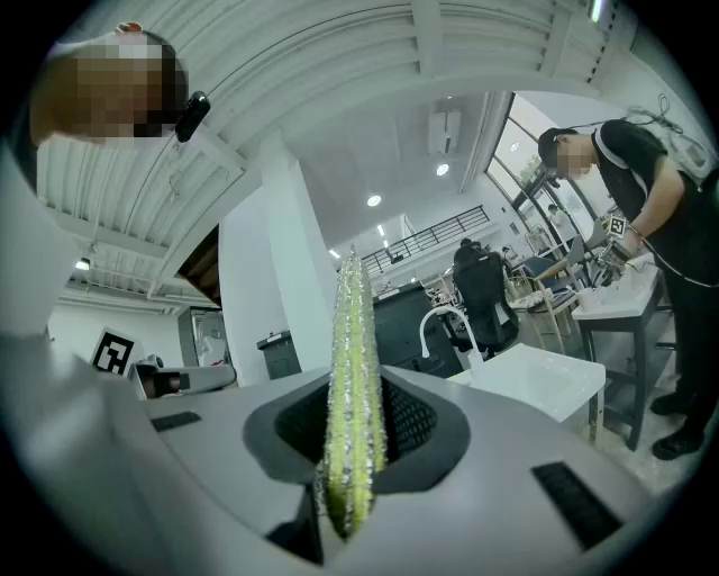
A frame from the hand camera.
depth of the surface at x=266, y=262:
1.31 metres
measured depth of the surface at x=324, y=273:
0.82 metres
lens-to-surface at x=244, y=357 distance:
1.15 metres
